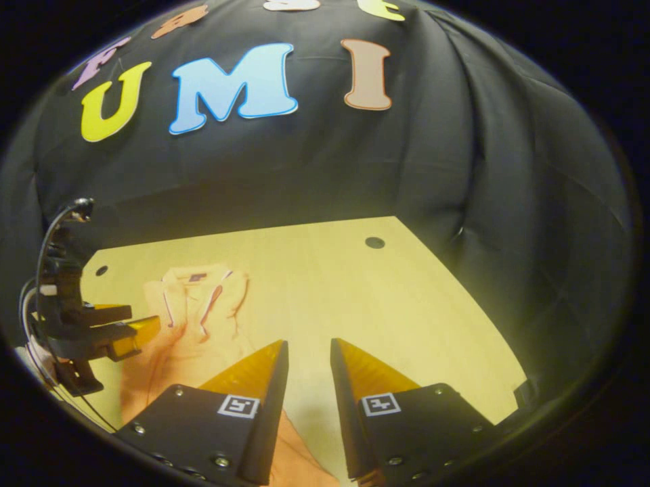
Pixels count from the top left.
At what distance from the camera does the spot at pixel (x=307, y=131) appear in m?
0.530
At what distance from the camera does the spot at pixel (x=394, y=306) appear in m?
0.387
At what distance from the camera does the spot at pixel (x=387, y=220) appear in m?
0.714
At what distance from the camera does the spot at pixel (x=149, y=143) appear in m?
0.428
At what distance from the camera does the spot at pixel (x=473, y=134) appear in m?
0.510
